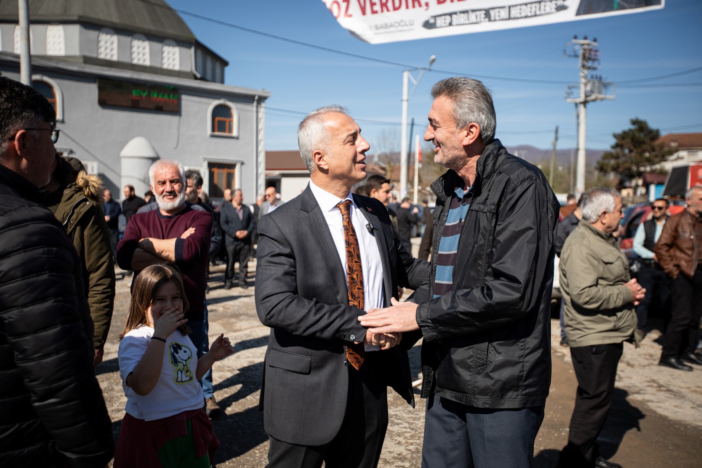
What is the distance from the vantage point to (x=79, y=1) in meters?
26.5

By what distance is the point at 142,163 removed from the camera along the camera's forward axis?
23234mm

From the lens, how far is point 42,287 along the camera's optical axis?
1.46m

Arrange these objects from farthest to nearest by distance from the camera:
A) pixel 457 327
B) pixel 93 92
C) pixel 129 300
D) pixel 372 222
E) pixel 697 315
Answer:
pixel 93 92 > pixel 129 300 > pixel 697 315 > pixel 372 222 > pixel 457 327

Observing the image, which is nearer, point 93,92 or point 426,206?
point 426,206

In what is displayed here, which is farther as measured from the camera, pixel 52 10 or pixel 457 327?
pixel 52 10

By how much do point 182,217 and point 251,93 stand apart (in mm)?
24955

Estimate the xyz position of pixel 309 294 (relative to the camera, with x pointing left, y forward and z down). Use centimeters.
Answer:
(19, 226, 28)

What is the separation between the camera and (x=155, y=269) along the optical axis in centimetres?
274

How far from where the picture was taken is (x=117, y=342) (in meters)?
6.59

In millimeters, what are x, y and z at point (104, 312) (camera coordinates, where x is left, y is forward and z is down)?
(1583, 3166, 503)

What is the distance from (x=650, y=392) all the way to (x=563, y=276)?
256cm

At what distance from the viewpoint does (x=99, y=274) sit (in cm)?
316

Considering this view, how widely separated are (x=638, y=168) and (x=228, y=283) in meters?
39.7

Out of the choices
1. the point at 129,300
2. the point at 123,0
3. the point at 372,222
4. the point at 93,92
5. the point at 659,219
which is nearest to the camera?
the point at 372,222

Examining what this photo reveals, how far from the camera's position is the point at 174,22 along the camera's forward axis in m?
28.7

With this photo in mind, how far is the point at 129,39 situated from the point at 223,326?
24019 mm

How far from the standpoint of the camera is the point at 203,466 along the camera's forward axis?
2.67 meters

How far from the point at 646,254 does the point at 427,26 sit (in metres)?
5.02

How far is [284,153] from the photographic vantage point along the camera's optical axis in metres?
49.8

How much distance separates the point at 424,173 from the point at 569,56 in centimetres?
3944

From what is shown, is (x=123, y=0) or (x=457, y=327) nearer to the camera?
(x=457, y=327)

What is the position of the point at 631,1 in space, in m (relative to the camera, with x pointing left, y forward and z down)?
(-4.12, 7.24, -3.42)
